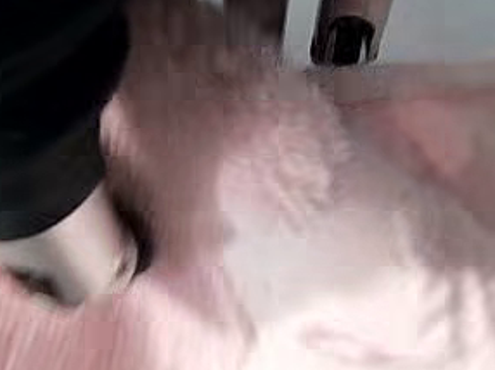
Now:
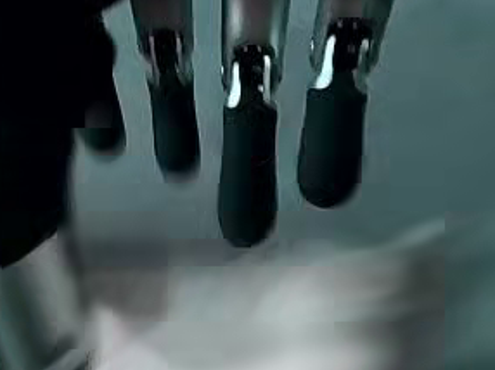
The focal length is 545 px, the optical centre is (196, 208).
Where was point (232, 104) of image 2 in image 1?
moved
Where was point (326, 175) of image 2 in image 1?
moved
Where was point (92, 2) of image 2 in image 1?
on the gripper
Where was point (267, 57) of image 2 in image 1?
on the gripper
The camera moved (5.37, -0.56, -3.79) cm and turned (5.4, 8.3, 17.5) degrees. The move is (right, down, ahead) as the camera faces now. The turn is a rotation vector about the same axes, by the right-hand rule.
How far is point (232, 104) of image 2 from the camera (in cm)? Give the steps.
In image 1: it moved, so can't triangulate
Depth ≈ 12.5 cm
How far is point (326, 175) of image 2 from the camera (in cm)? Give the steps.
In image 1: it moved, so can't triangulate
Depth ≈ 12.9 cm
